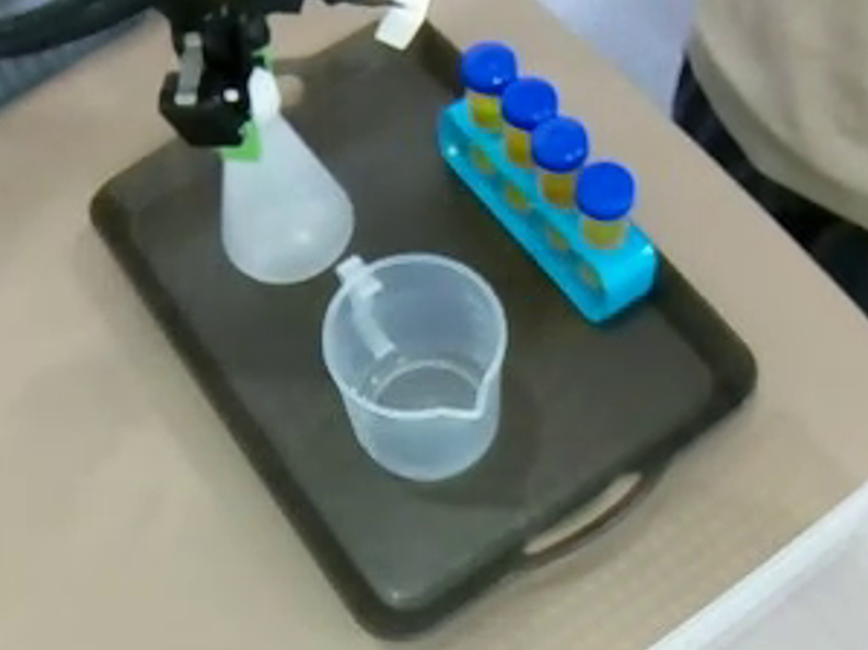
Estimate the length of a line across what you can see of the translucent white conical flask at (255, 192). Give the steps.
True span ≈ 6.7 cm
Edge pixels: (222, 214), (315, 155)
Span in pixels = sqrt((315 - 222)^2 + (214 - 155)^2) = 110 px
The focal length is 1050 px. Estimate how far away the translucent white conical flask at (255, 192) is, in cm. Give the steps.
Distance = focal length * true span / span in pixels = 1050 * 6.7 / 110 = 64.0 cm
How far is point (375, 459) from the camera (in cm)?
60.9
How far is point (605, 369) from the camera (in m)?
0.644
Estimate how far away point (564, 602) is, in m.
0.598
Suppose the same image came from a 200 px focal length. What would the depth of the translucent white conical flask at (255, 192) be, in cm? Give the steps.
Distance = focal length * true span / span in pixels = 200 * 6.7 / 110 = 12.2 cm
